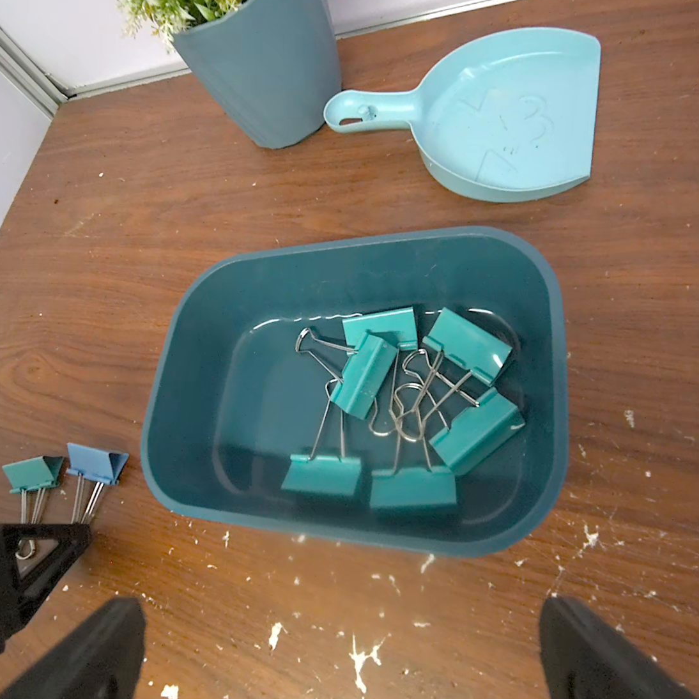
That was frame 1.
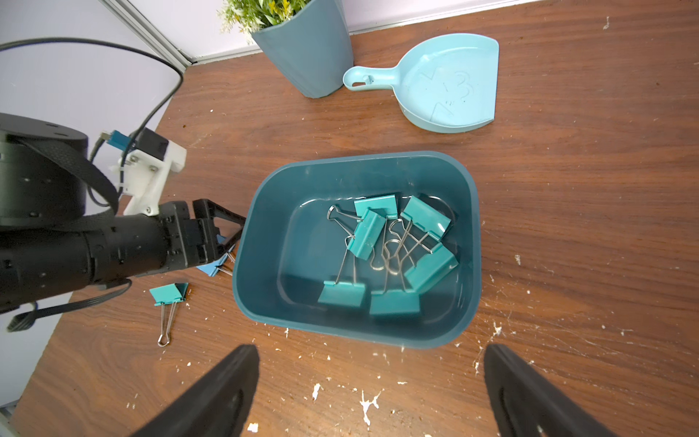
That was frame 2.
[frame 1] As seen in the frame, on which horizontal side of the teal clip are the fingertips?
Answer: Left
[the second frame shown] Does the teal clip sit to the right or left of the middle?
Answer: Left
